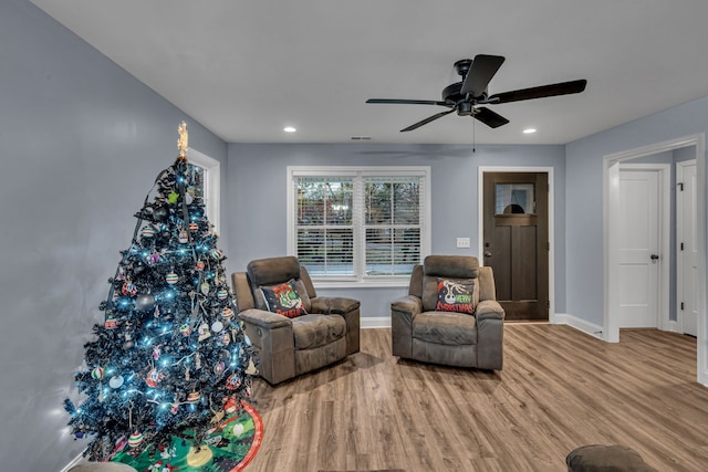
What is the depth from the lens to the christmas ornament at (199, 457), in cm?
205.5
